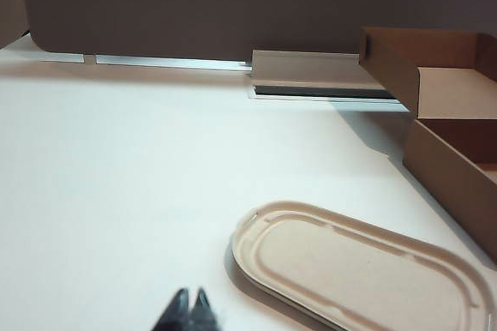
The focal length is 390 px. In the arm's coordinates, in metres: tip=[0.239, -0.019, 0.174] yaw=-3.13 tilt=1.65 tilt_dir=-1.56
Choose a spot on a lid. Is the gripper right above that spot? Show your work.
Lid: pixel (360, 279)
Spot straight below the gripper: below the image
Gap right in the image: about 0.115 m
Gap up in the image: about 0.167 m
Image right, in the arm's axes = (cos(yaw), sin(yaw)) = (cos(-3.13), sin(-3.13)) = (-1.000, -0.012)
Image up, in the arm's axes = (-sin(yaw), cos(yaw)) = (0.012, -1.000)
Move = gap right * image right + gap up * image up = 0.115 * (-1.000, -0.012) + 0.167 * (0.012, -1.000) = (-0.113, -0.168) m
New position = tip + move = (0.239, -0.019) + (-0.113, -0.168) = (0.126, -0.187) m
Distance to move = sqrt((-0.113)^2 + (-0.168)^2) = 0.202 m
Lined up (within 0.02 m)? 0.202 >= 0.02, so no
